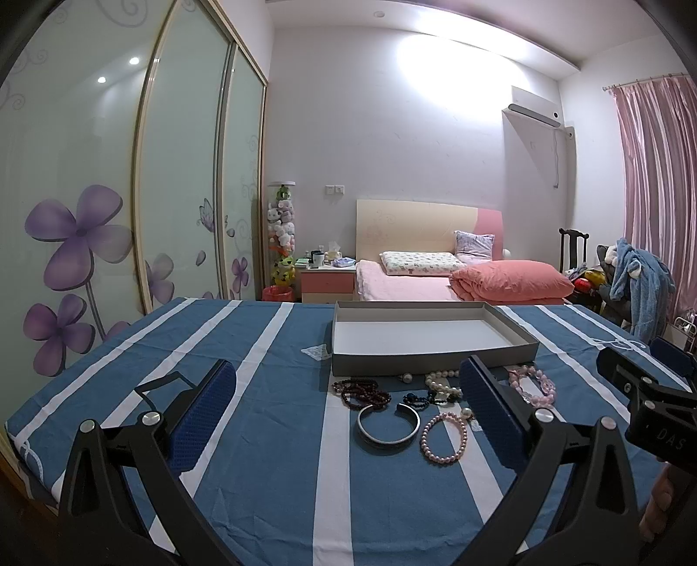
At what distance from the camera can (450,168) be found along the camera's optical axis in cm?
227.5

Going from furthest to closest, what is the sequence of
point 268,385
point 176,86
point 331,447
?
point 176,86 → point 268,385 → point 331,447

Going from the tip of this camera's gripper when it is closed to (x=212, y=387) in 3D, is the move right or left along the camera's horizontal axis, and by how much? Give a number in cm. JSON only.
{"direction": "left", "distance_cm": 5.0}

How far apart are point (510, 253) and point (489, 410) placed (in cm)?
295.2

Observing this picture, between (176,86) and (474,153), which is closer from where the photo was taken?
(176,86)

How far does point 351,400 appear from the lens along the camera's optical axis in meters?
0.293

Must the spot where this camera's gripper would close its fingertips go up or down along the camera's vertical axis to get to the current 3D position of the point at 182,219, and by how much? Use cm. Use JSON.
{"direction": "up", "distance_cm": 35.2}

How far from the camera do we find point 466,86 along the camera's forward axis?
2.035 m

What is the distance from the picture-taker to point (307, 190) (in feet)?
7.606

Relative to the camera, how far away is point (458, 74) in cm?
199.6

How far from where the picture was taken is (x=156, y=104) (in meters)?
0.723

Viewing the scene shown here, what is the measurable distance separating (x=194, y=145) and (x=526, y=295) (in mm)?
1978

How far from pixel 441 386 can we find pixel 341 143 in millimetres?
2379

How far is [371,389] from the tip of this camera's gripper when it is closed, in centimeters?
20.3

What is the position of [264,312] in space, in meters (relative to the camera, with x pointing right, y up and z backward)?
(-0.176, -0.063, -0.549)

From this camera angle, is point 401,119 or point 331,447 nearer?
point 331,447

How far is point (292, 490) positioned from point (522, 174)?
3.149 meters

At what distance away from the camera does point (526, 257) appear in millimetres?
2488

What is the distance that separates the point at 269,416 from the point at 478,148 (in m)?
2.832

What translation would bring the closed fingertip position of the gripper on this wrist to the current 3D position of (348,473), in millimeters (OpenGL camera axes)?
(1, -130, -60)

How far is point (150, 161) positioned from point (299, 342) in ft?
3.343

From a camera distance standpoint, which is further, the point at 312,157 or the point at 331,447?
the point at 312,157

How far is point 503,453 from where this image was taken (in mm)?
62

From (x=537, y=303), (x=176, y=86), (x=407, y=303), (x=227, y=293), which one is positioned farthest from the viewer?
(x=227, y=293)

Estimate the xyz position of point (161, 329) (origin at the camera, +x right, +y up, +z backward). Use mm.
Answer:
(-363, -91, -429)

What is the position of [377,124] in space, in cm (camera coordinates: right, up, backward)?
(27.2, 146.6, -217.1)

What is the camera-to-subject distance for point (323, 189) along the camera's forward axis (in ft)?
7.610
